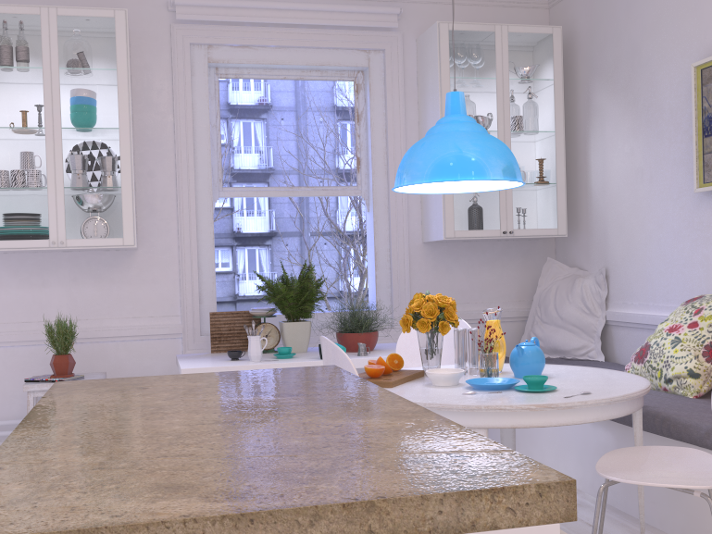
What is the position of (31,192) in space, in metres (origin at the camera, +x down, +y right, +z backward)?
(-0.40, -1.74, -4.38)

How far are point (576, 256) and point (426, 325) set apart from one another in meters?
2.35

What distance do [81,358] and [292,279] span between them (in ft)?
4.46

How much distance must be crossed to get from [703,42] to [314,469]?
12.5 ft

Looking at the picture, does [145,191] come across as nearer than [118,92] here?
No

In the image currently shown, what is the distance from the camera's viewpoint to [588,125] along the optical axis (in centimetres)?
513

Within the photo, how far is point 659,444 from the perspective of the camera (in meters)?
3.25

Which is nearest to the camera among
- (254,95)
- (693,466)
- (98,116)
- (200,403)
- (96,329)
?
(200,403)

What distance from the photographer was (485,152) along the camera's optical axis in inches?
131

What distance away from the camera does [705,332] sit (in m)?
3.59

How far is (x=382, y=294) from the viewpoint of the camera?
17.4ft

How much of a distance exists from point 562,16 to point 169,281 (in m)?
3.04

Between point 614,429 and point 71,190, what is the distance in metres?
3.02

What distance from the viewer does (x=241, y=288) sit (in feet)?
27.5

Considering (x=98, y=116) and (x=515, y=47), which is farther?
(x=515, y=47)

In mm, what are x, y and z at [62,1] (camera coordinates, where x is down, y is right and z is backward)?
(-1552, -1715, -4809)

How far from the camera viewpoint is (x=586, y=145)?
5162 millimetres

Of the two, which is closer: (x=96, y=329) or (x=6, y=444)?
(x=6, y=444)

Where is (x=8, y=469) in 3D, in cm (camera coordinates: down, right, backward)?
(25, -43, -100)

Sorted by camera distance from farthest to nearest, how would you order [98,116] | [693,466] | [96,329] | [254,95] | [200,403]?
[254,95]
[96,329]
[98,116]
[693,466]
[200,403]

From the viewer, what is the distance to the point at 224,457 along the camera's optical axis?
1034mm

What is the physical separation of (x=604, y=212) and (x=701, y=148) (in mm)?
1014

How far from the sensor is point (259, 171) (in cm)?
523
